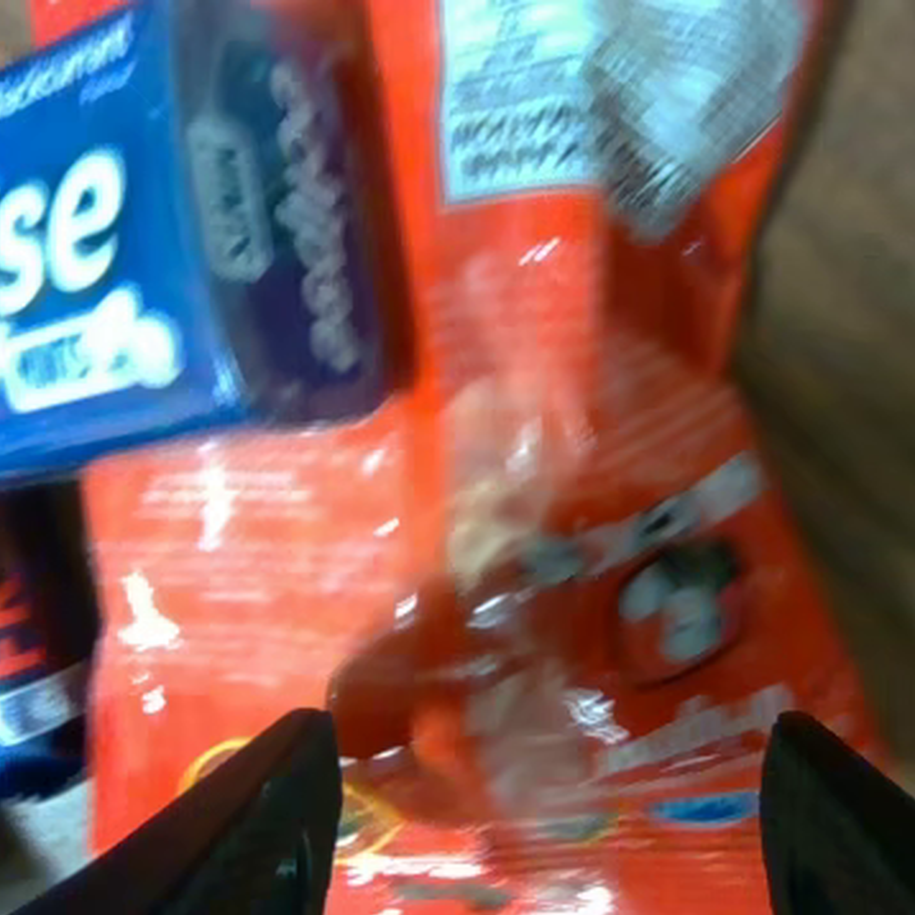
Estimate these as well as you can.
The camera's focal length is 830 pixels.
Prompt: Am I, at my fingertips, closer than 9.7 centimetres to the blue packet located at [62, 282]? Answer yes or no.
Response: Yes

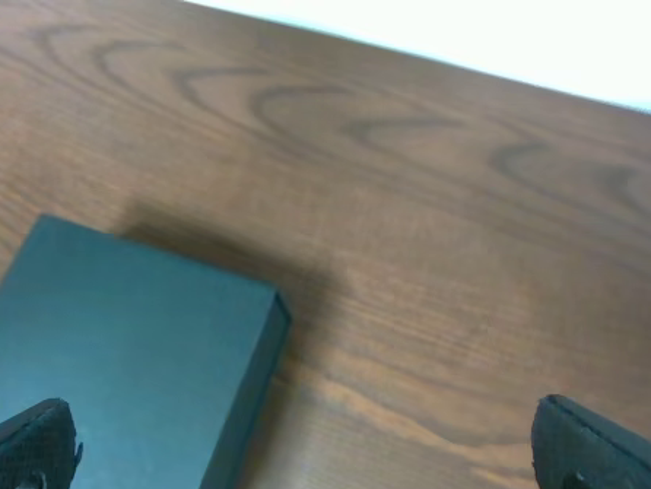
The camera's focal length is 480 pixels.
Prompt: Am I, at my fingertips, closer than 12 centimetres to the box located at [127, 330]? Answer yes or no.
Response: No

